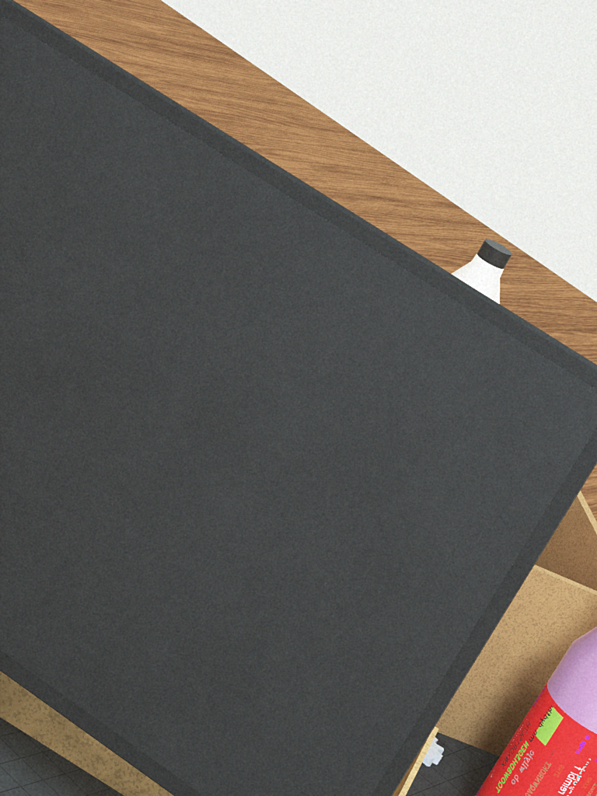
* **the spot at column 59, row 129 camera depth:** 1097mm
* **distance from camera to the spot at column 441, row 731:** 1697mm
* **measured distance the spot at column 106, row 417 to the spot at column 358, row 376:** 151mm
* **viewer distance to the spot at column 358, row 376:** 1059mm
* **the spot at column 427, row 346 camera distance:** 1043mm
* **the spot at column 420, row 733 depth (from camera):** 1079mm
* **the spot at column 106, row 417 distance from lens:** 1115mm
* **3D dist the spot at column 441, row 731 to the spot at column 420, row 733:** 628mm
